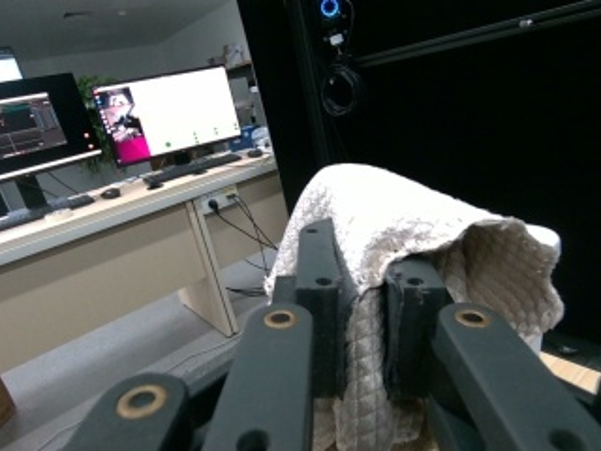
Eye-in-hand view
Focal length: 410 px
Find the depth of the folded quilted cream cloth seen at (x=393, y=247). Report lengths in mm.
Looks like 92 mm.
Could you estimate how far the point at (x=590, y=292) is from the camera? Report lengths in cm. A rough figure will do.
Around 111 cm.
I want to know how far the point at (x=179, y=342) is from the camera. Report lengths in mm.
Roughly 1988 mm.
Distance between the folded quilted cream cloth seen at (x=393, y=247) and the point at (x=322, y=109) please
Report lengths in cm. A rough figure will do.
It's about 147 cm.
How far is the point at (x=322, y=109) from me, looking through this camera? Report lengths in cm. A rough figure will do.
Maybe 149 cm.
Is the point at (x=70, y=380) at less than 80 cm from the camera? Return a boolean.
false
